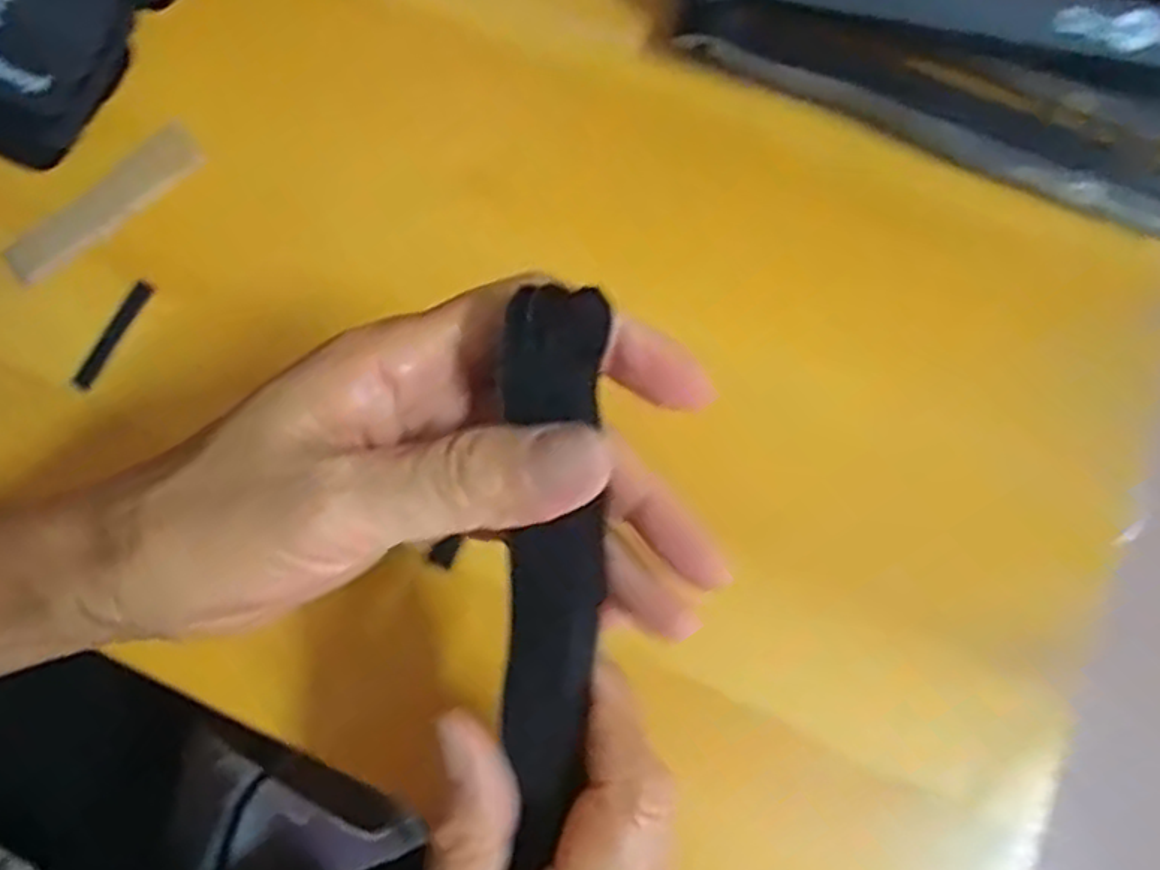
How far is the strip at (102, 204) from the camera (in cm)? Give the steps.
Edge pixels: (13, 276), (192, 138)
Real size ~ 8.8 cm
Apparent size = sqrt((192 - 13)**2 + (276 - 138)**2) = 226 px
Focal length ~ 940 px
Distance from the camera = focal length * real size / apparent size = 940 * 8.8 / 226 = 36.6 cm
